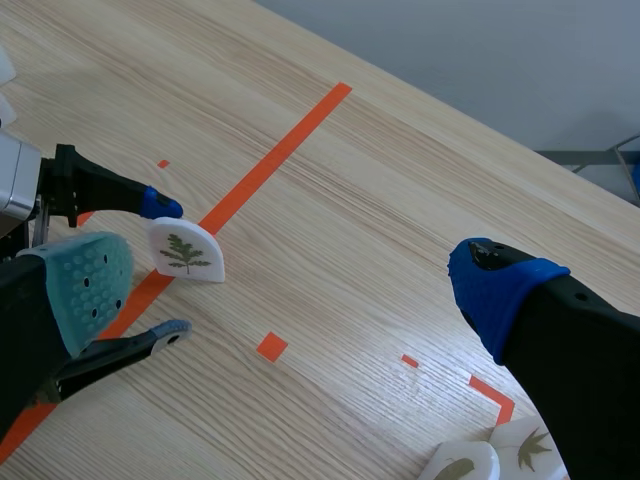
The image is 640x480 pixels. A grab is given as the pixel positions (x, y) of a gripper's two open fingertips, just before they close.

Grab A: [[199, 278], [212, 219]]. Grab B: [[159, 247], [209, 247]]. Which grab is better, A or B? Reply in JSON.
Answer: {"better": "A", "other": "too_narrow"}

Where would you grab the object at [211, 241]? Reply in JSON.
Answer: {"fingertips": [[168, 211], [204, 284]]}

